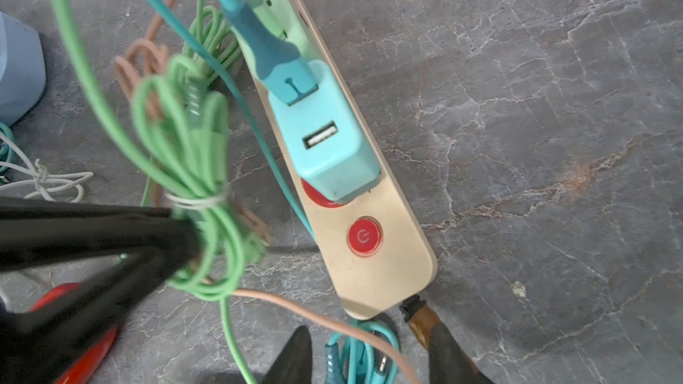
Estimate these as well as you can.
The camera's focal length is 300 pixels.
How far should I advance the hand so its fingertips are level with the teal charger at (329, 149)? Tell me briefly. Around 2.3 centimetres forward.
In tool terms, how much left/right and up/down until the tool tip points at the teal charger at (329, 149)? Tell me briefly. Approximately 1.1 centimetres left and 5.3 centimetres up.
